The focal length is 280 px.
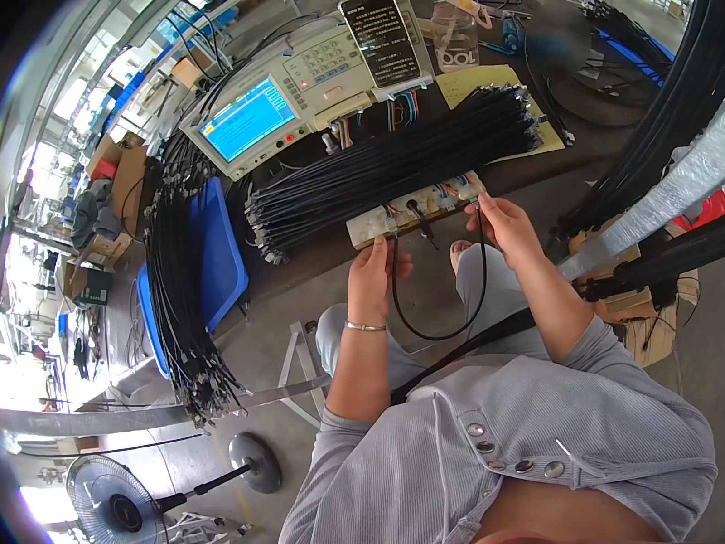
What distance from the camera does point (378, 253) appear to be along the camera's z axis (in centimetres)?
40.8

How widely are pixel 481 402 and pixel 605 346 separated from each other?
0.218 m

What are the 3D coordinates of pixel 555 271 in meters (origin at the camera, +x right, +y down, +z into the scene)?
(0.262, -0.003, 0.316)

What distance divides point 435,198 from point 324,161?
186 millimetres

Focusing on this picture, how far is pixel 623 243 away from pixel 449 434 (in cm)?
34.9

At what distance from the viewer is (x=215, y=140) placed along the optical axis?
412 millimetres

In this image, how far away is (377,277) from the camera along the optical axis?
0.394 meters

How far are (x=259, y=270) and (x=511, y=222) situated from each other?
0.448m

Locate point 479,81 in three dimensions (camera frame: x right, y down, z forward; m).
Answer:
(0.227, -0.400, 0.442)

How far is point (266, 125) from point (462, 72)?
0.408 meters

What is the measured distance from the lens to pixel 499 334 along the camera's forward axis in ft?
1.658

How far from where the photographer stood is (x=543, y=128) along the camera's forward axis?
367mm

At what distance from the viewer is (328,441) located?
33.0 centimetres

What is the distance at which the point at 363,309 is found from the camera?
380mm

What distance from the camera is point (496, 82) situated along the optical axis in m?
0.433

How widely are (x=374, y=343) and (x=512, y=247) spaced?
23.9cm

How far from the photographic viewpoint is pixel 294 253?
492mm

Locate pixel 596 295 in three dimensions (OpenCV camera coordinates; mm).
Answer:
(471, 43, 417)
